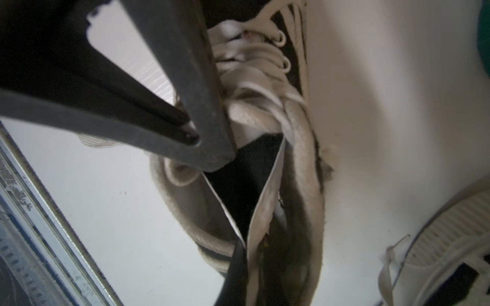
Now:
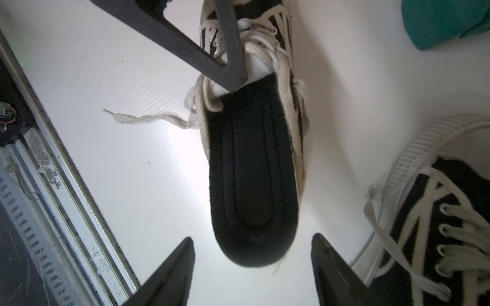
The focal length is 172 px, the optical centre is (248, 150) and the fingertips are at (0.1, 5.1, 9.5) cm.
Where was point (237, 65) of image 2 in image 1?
[216, 142]
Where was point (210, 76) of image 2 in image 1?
[172, 157]
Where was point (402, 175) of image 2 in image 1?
[436, 252]
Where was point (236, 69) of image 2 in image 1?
[215, 147]
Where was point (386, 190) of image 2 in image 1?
[409, 258]
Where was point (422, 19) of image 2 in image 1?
out of view
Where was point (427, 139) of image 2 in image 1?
[480, 214]
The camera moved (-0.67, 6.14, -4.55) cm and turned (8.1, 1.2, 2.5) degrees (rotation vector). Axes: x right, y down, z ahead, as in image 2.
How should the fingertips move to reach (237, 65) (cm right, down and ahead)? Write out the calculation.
Same point in image 1: (216, 142)
Lens distortion: small
With the camera's turn undone = (216, 142) rotated by (-8.1, -1.2, -2.5) degrees = (212, 168)
Shift in y = 168 - 65 = 103 px
Pixels from centre = 168 - 150 = 18 px
Depth = (focal length × move down - pixels from centre × move ahead) / shift = (172 × 6.14 - 18 × (-4.55)) / 103 = (1056.08 - (-81.9)) / 103 = 1137.98 / 103 = 11.0 cm
Right of the camera ≈ -0.7 cm
Down from the camera ≈ -5.1 cm
From the fingertips = (right, down, depth) - fingertips = (-0.7, -5.1, 11.0) - (0.1, 5.1, 9.5) = (-0.8, -10.2, 1.5) cm
Between the fingers? no
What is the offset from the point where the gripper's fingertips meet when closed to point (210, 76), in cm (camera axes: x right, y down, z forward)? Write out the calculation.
Same point in image 1: (172, 157)
Lens distortion: small
With the camera's turn undone = (172, 157) rotated by (-8.1, -1.2, -2.5) degrees = (167, 185)
Shift in y = 185 - 76 = 109 px
Pixels from centre = 185 - 150 = 35 px
Depth = (focal length × move down - pixels from centre × move ahead) / shift = (172 × 6.14 - 35 × (-4.55)) / 109 = (1056.08 - (-159.25)) / 109 = 1215.33 / 109 = 11.1 cm
Right of the camera ≈ -2.4 cm
Down from the camera ≈ -4.5 cm
From the fingertips = (right, down, depth) - fingertips = (-2.4, -4.5, 11.1) - (0.1, 5.1, 9.5) = (-2.5, -9.6, 1.6) cm
Between the fingers? no
